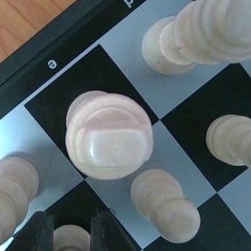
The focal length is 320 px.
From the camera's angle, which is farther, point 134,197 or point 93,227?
point 134,197

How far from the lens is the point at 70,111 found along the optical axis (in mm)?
99

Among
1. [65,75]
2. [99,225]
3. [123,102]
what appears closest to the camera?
[123,102]

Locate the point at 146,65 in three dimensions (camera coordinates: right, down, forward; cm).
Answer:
(0.6, -2.0, 10.6)

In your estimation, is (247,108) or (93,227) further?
(247,108)

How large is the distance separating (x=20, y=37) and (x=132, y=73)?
0.044 meters

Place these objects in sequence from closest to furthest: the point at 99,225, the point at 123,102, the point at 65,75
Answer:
the point at 123,102
the point at 99,225
the point at 65,75

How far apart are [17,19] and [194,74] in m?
0.066

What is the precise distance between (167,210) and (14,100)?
5.7cm

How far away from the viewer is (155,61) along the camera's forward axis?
0.100 metres

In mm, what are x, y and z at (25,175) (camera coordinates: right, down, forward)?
(-30, 15, 93)

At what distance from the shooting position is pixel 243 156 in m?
0.094

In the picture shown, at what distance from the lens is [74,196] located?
0.108 metres

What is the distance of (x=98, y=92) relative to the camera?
0.102 metres

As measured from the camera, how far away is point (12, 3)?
0.369ft

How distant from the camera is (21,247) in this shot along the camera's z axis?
0.221 feet

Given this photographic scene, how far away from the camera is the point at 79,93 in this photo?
104mm

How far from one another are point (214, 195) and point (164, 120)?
0.102ft

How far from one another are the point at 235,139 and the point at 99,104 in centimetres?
5.4

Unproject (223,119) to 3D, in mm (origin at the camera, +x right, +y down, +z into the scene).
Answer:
(31, -2, 109)

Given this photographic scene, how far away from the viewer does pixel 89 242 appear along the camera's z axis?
3.95 inches

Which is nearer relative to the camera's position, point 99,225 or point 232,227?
point 99,225

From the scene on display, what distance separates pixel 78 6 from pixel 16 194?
0.061 meters
